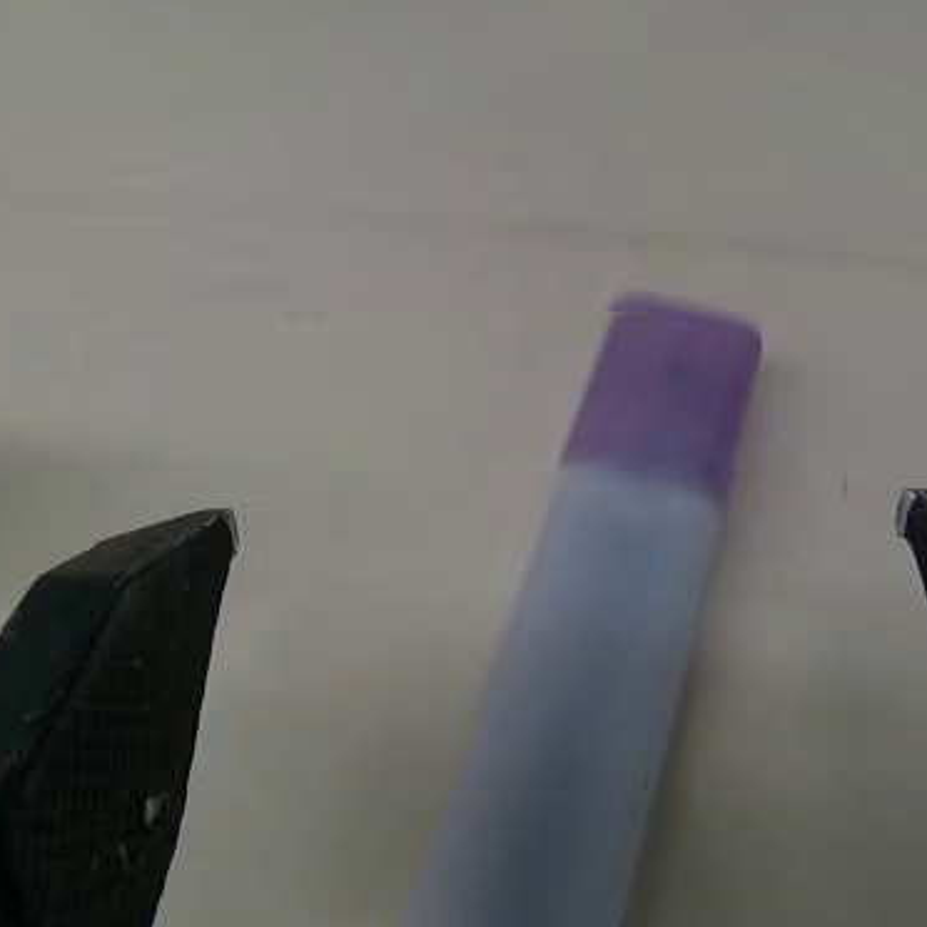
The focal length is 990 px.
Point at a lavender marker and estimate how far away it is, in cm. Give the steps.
Position in the image: (589, 706)
Edge pixels: (497, 655), (680, 702)
Span in pixels = √((680 - 497)² + (702 - 655)²) = 189 px
Physical span ≈ 2.6 cm
Distance from the camera = focal length × physical span / span in pixels = 990 × 2.6 / 189 = 13.6 cm
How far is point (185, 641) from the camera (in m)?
0.088
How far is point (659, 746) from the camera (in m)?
0.130
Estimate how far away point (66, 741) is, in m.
0.064
